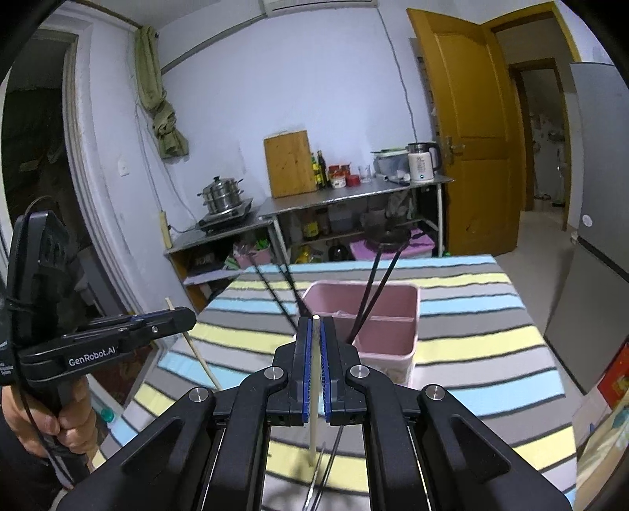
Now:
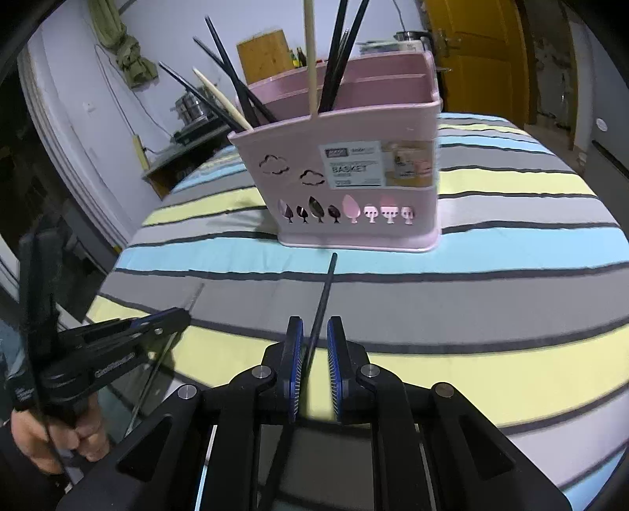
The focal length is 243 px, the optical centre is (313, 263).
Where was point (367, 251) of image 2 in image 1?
hidden
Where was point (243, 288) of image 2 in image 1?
hidden
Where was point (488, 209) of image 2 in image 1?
[444, 376]
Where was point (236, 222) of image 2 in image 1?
hidden
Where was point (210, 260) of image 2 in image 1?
hidden
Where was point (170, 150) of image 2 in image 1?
[192, 233]
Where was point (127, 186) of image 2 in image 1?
[149, 260]
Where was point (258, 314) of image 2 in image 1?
[299, 436]
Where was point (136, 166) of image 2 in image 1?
[159, 242]
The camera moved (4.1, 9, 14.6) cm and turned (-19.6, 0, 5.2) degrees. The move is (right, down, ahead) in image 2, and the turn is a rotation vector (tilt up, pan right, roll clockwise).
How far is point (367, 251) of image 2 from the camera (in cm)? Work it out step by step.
In image 1: hidden, so can't triangulate
Estimated depth ≈ 18.7 cm
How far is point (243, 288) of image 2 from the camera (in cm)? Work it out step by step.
In image 1: hidden, so can't triangulate
Estimated depth ≈ 20.1 cm
